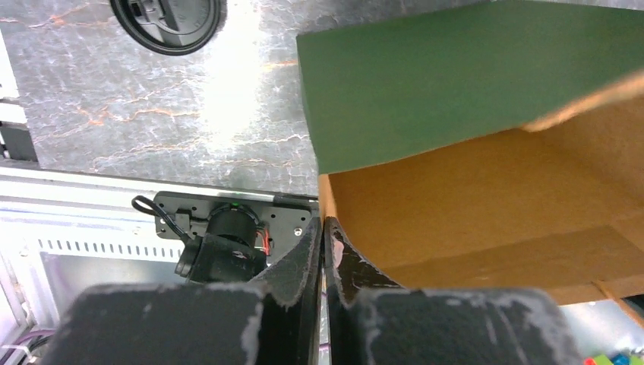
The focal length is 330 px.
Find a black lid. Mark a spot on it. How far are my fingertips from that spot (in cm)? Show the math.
Where the fingertips would meet: at (322, 224), depth ~ 14.9 cm
Black lid: at (171, 26), depth ~ 31.4 cm
Ahead = object depth - fingertip depth = 31.4 - 14.9 = 16.5 cm
Right of the fingertips ~ -14.8 cm
Down from the fingertips ~ -17.0 cm
Distance = sqrt(ahead**2 + right**2 + down**2) = sqrt(16.5**2 + (-14.8)**2 + (-17.0)**2) = 27.9 cm
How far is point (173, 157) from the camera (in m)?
0.393
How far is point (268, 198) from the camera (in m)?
0.434
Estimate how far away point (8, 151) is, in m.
0.391
